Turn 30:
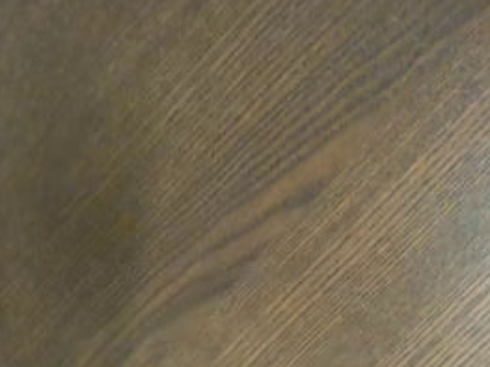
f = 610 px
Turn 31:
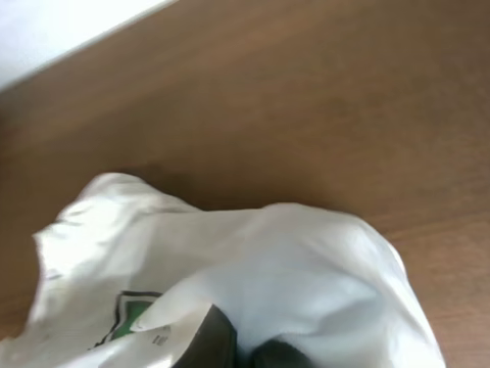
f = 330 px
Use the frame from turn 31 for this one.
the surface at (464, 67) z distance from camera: 333 mm.
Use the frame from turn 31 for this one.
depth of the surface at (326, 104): 378 mm.
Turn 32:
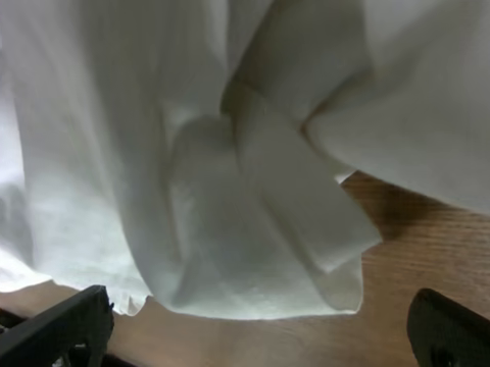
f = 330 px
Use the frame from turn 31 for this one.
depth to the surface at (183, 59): 477 mm.
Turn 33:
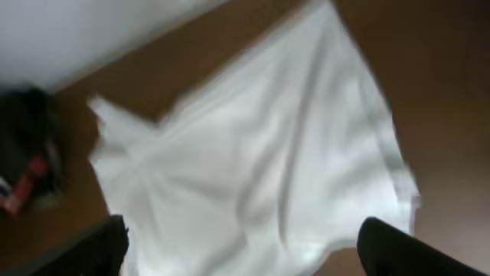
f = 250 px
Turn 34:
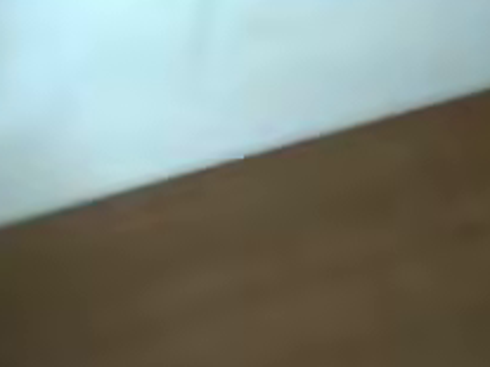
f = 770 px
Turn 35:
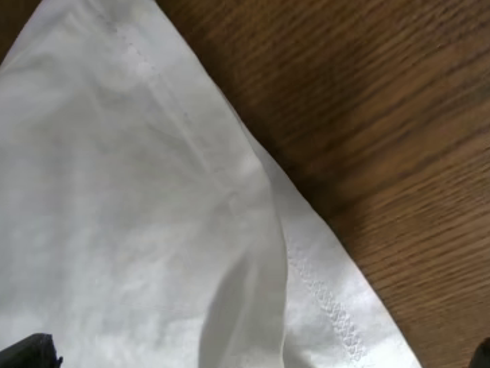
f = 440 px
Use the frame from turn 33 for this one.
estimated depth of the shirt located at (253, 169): 462 mm.
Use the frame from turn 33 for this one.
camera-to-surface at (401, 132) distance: 372 mm.
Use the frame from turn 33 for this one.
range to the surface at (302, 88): 427 mm.
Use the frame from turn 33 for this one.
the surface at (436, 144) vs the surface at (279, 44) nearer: The surface at (436, 144).
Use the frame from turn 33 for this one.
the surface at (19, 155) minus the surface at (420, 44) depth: 205 mm.
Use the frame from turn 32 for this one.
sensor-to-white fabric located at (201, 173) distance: 90 mm.
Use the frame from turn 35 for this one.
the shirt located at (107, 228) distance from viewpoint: 164 mm.
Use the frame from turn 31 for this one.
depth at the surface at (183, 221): 384 mm.
